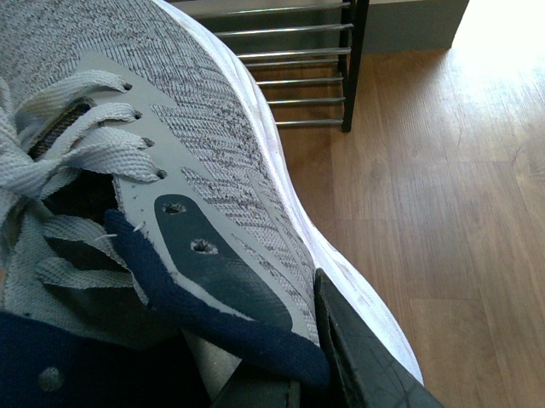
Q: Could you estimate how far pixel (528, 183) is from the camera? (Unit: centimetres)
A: about 59.1cm
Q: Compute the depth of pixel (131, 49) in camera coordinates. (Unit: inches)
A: about 4.6in
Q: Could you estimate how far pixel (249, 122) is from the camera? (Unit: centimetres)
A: about 11.8cm
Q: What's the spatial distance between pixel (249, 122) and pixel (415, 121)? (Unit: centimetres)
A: about 64.2cm
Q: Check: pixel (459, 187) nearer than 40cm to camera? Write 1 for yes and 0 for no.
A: 0
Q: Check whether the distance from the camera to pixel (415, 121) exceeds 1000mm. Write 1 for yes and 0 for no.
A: 0
